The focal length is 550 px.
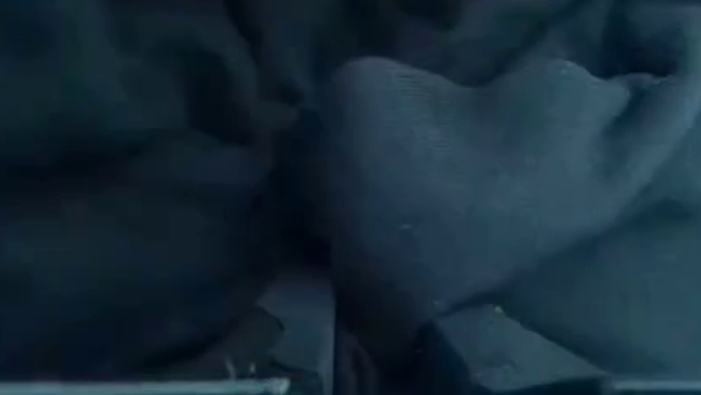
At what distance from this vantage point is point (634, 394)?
3.7cm

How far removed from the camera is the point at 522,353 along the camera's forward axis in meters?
0.065

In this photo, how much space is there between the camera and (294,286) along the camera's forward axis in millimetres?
83

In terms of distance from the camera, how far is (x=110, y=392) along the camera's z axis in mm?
34

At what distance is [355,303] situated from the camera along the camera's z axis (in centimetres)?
9.4

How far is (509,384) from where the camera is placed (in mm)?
58

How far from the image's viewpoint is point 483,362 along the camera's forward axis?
6.3cm

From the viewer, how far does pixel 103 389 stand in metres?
0.035
